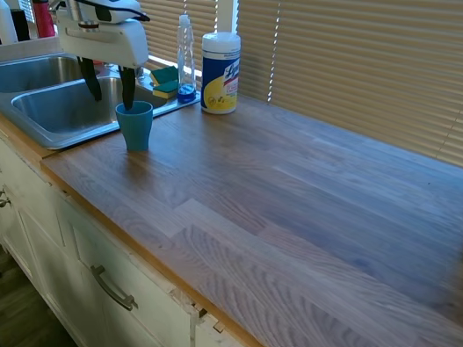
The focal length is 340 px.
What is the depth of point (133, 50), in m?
0.577
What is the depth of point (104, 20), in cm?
56.0
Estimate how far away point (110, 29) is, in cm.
57.4
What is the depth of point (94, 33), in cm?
61.4
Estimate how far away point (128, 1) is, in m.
0.571
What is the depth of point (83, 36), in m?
0.630
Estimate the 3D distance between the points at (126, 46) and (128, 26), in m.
0.034
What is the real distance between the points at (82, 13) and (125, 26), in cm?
7.7
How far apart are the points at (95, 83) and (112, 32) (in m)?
0.146
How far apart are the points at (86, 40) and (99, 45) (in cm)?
3.3
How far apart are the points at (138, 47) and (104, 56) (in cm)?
8.0
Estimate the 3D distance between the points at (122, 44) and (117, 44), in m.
0.013
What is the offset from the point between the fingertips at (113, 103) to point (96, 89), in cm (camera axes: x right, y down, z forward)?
-3.7, -2.9, 0.1
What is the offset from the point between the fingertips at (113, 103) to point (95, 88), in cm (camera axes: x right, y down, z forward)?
-3.8, -3.1, -0.1
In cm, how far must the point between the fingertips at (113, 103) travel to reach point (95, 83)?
5.4
